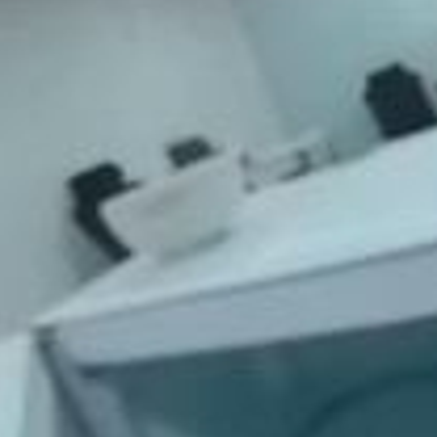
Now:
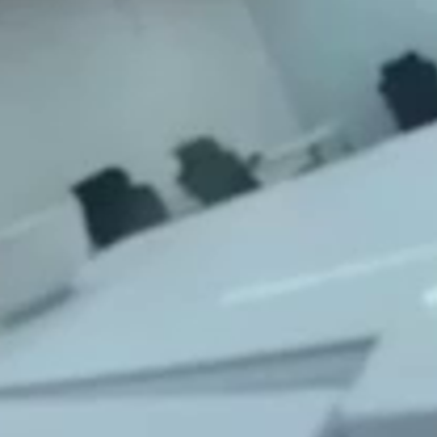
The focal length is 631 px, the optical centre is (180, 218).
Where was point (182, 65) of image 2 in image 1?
[174, 66]
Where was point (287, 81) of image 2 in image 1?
[274, 87]
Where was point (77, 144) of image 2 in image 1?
[71, 140]
